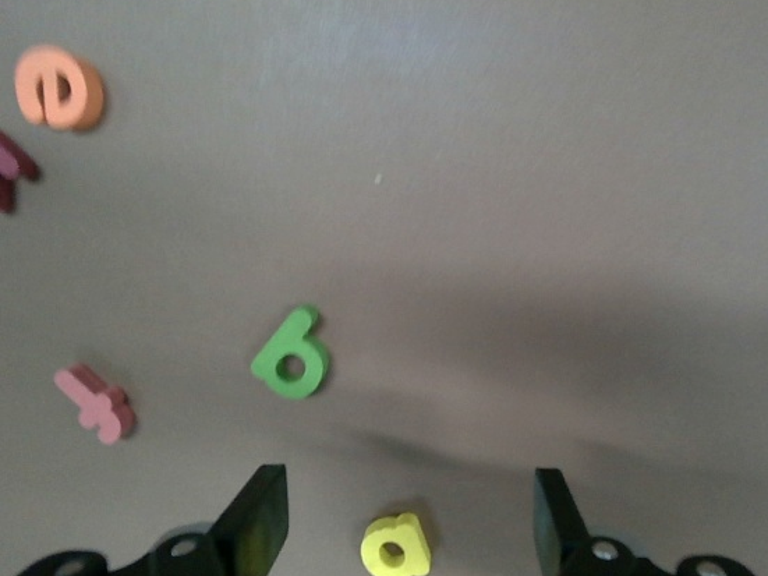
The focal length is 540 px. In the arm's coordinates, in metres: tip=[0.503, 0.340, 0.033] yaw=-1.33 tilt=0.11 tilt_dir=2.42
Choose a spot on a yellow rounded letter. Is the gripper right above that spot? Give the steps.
Yellow rounded letter: pixel (395, 544)
Spot straight below the gripper: (429, 430)
Gap right in the picture ≈ -0.015 m
Gap up in the picture ≈ -0.050 m
Picture right, in the arm's axes = (cos(yaw), sin(yaw)) = (cos(-1.33), sin(-1.33)) = (0.238, -0.971)
Picture up, in the arm's axes = (-sin(yaw), cos(yaw)) = (0.971, 0.238)
Move = gap right · picture right + gap up · picture up = -0.015 · (0.238, -0.971) + (-0.050) · (0.971, 0.238) = (-0.052, 0.003) m
Goal = tip + move = (0.503, 0.340) + (-0.052, 0.003) = (0.451, 0.343) m
Length of the move = √((-0.052)² + 0.003²) = 0.052 m
Lined up (within 0.02 m)? 0.052 ≥ 0.02, so no
